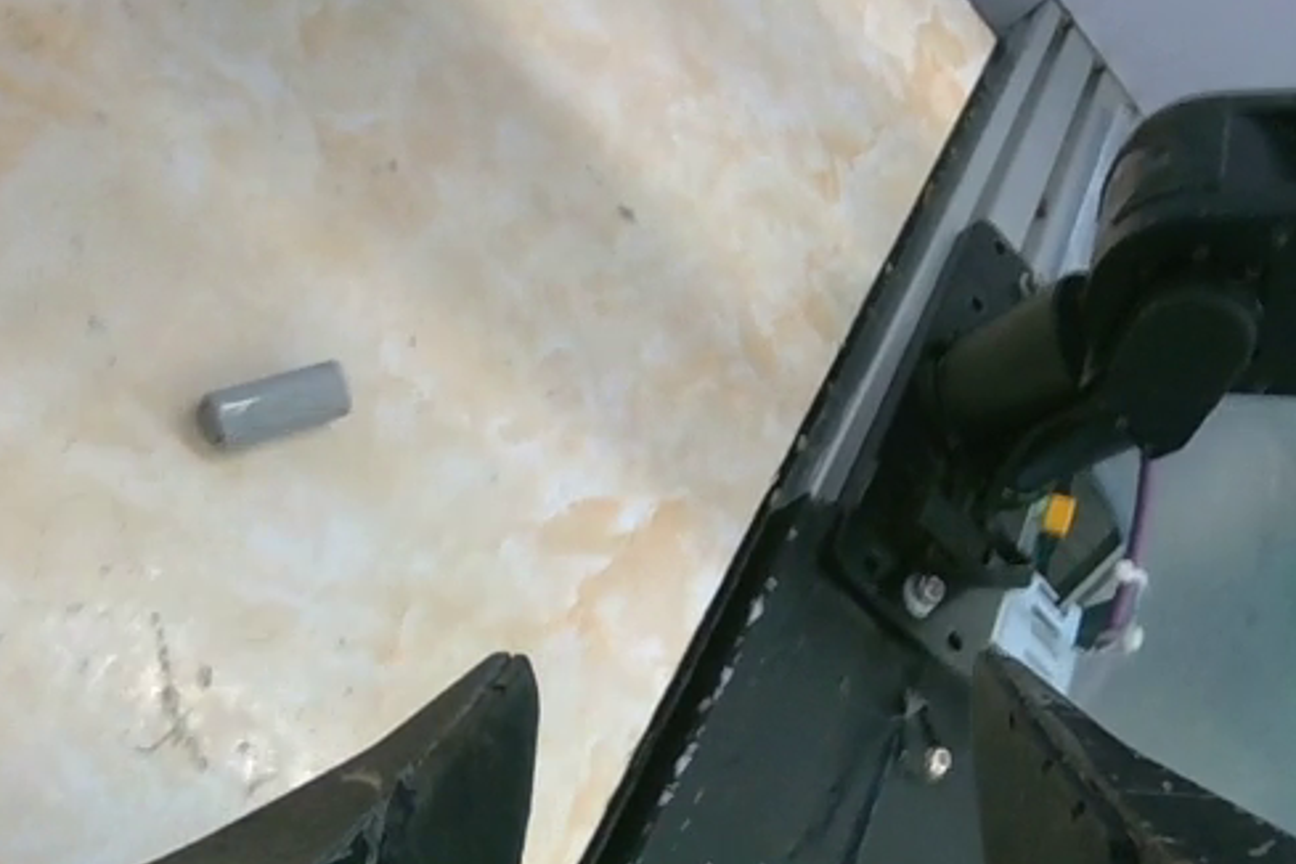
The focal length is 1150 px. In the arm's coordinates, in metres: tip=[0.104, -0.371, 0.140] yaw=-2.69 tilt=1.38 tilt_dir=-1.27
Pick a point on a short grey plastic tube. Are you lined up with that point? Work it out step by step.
Short grey plastic tube: pixel (284, 404)
Where the gripper would land, going straight down: (380, 843)
Error right in the picture ≈ -0.039 m
Error up in the picture ≈ 0.092 m
Picture right, in the arm's axes = (cos(yaw), sin(yaw)) = (cos(-2.69), sin(-2.69)) = (-0.900, -0.436)
Picture up, in the arm's axes = (-sin(yaw), cos(yaw)) = (0.436, -0.900)
Move = error right · picture right + error up · picture up = -0.039 · (-0.900, -0.436) + 0.092 · (0.436, -0.900) = (0.075, -0.066) m
Target = tip + move = (0.104, -0.371) + (0.075, -0.066) = (0.179, -0.437) m
Length of the move = √(0.075² + (-0.066)²) = 0.100 m
Lined up (within 0.02 m)? 0.100 ≥ 0.02, so no
